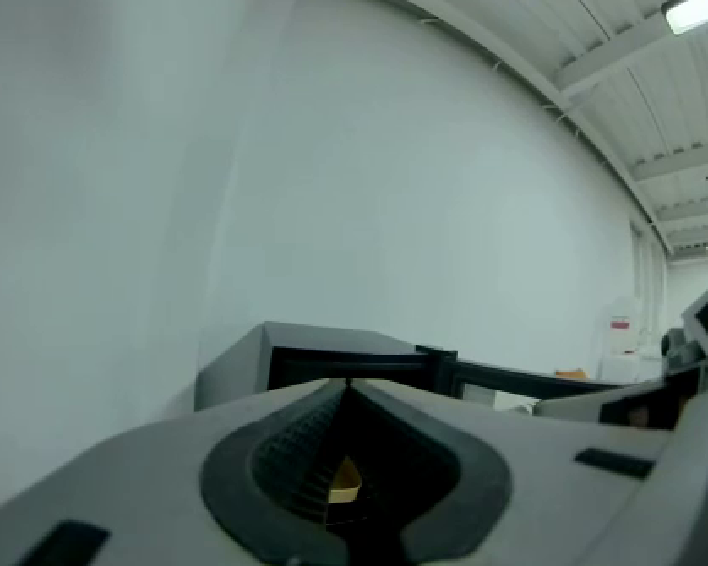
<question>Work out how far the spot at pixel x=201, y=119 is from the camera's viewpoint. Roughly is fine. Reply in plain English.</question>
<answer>The spot at pixel x=201, y=119 sits about 60 centimeters away.</answer>
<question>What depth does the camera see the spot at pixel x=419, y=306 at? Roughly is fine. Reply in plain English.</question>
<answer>The depth is 95 centimeters.</answer>
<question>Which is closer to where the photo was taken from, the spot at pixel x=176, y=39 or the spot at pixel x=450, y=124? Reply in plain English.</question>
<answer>The spot at pixel x=176, y=39 sits closer.</answer>
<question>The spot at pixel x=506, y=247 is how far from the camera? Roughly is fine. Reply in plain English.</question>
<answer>About 116 centimeters.</answer>
